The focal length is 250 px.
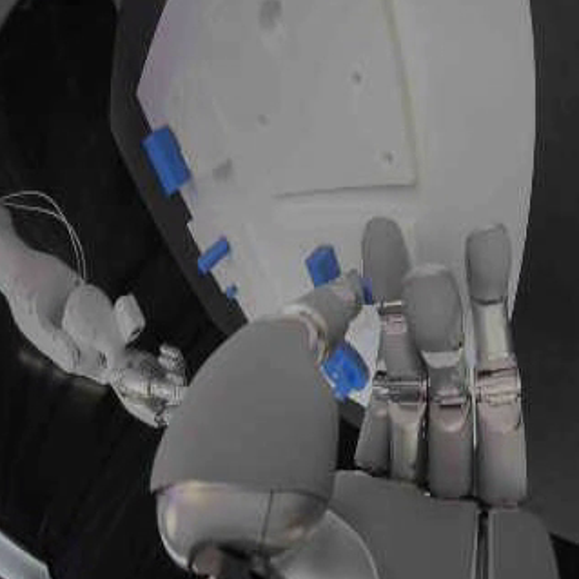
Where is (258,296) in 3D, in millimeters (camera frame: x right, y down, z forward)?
(-36, 6, 296)

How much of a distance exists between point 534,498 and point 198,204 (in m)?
0.487

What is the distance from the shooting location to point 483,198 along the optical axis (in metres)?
0.082

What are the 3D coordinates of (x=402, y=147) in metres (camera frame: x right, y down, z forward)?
(0.045, -0.050, 0.093)

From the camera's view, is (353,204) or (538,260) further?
(353,204)

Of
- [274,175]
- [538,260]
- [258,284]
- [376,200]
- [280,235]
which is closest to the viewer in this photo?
[538,260]

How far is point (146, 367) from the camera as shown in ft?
1.194

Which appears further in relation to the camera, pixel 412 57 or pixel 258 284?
pixel 258 284

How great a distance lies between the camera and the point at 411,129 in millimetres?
90

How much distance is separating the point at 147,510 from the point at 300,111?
48.86 inches

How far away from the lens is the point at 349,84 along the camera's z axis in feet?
0.311

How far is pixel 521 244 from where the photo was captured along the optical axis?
0.075m

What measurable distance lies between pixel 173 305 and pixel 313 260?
4.256 ft

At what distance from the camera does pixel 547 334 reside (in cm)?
8.0

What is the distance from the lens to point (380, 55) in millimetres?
79

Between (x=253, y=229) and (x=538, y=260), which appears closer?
(x=538, y=260)

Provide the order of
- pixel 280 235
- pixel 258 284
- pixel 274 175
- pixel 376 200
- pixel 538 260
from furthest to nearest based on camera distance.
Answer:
pixel 258 284
pixel 280 235
pixel 274 175
pixel 376 200
pixel 538 260

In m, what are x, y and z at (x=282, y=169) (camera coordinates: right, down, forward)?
(-0.006, -0.061, 0.156)

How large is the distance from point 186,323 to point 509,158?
4.746 feet

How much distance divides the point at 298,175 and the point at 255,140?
41 millimetres

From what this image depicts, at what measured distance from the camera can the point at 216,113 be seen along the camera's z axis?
0.596 ft

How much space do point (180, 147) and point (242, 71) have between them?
0.495ft

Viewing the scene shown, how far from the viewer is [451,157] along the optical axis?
0.085m
